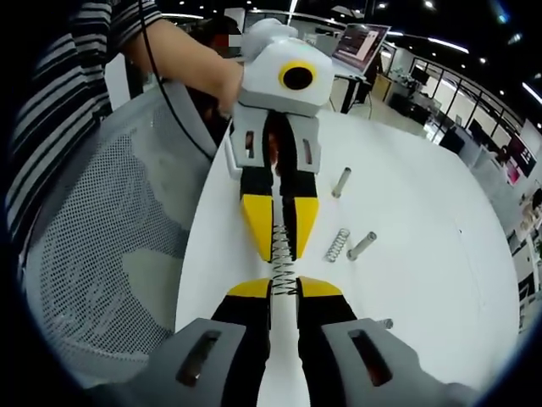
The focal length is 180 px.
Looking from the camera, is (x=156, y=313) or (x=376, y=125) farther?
(x=376, y=125)

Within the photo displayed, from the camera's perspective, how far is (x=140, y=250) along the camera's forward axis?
0.592ft

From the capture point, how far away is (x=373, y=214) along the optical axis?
0.276 metres

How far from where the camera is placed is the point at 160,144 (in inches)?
8.70

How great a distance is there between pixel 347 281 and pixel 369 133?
0.477 metres

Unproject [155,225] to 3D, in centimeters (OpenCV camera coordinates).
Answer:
(-17.2, 3.4, 20.8)

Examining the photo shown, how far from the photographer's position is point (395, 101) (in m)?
3.402

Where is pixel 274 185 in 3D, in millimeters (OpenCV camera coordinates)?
(-5, -26, 296)

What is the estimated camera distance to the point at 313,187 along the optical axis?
144mm

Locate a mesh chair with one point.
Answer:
(102, 246)

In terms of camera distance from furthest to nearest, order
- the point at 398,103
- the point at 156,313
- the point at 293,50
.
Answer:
the point at 398,103 > the point at 156,313 > the point at 293,50

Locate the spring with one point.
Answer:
(281,270)

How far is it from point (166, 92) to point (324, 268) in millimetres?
353

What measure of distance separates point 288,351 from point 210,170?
11.91 inches

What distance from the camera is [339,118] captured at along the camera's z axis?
1.736 ft

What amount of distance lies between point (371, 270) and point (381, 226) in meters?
0.086

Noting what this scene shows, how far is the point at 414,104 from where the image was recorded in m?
3.156

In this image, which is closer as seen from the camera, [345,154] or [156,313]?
[156,313]

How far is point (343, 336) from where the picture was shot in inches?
1.80
